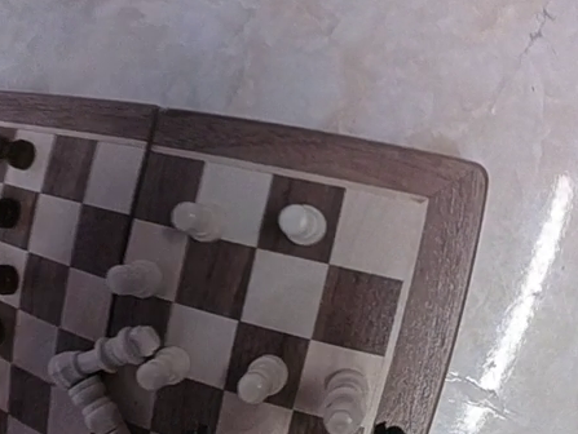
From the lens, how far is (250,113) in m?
0.217

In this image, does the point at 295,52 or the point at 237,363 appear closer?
the point at 237,363

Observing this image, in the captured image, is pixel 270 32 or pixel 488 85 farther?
pixel 270 32

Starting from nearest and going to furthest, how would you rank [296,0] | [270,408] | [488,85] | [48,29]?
[270,408], [488,85], [296,0], [48,29]

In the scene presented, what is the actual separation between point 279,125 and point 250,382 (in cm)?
10.2

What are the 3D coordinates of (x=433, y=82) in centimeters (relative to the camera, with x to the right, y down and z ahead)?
(6.8, -6.4, 20.2)

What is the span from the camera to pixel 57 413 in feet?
0.634

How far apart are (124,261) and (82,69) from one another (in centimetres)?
12.7

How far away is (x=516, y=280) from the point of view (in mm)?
185

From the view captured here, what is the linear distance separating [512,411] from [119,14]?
297mm

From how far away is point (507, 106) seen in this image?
0.194m

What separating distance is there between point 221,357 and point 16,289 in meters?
0.117

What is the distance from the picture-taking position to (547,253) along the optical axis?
0.603 feet

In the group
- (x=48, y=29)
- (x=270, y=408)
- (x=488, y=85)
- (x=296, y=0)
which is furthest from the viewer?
(x=48, y=29)

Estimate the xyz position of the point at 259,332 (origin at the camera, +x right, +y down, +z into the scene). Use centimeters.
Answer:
(-1.2, 4.6, 17.9)

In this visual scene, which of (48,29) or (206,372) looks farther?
(48,29)

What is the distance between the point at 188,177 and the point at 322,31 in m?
0.099

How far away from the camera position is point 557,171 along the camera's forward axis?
0.187 m

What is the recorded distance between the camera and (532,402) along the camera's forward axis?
0.177 metres

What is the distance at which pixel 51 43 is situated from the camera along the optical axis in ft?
0.818

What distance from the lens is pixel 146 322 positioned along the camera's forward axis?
0.619 feet

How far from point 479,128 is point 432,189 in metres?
0.049

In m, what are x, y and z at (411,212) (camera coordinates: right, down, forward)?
(0.048, -0.002, 0.173)
